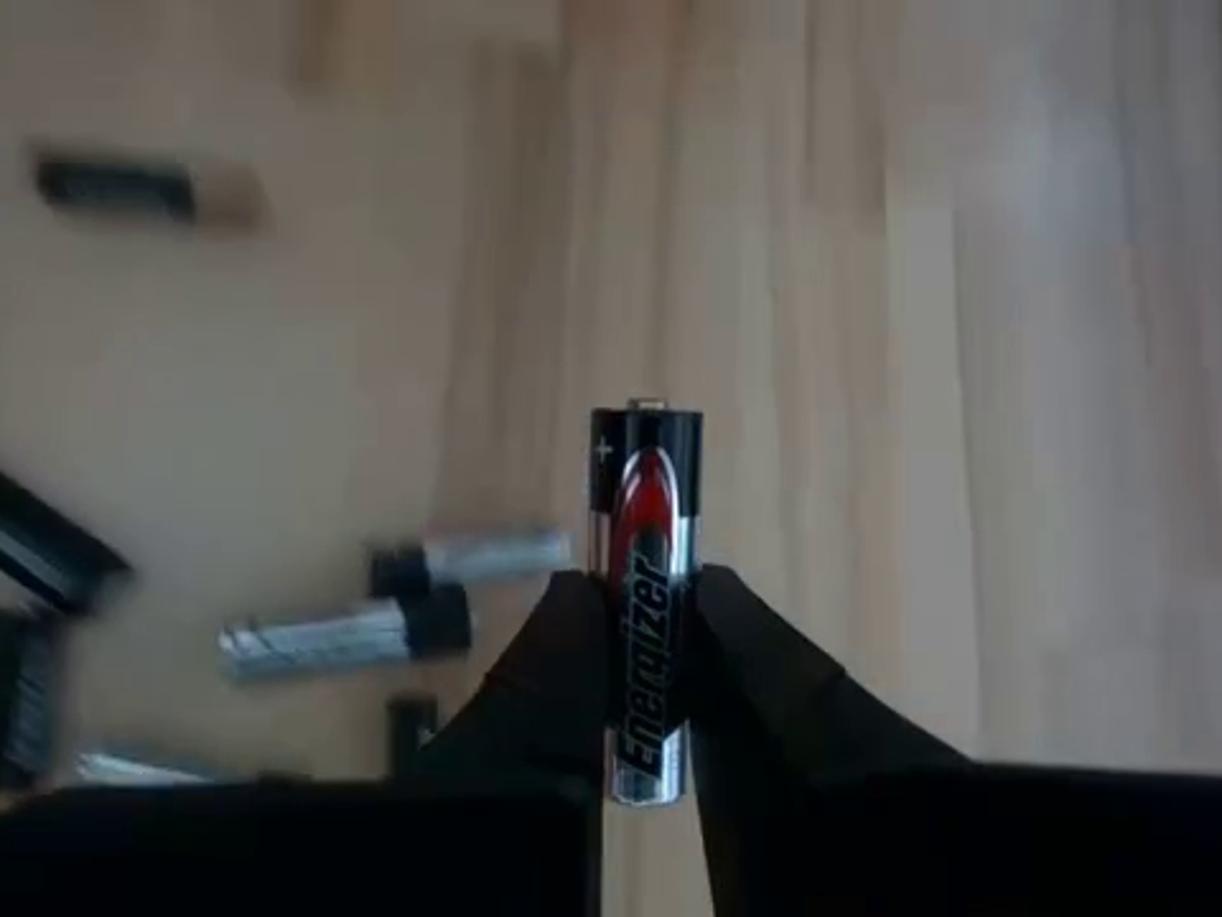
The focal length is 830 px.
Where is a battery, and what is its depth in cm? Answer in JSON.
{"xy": [645, 436], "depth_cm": 9.9}
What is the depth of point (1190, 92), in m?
0.266
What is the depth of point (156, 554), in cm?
16.3
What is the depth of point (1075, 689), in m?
0.218
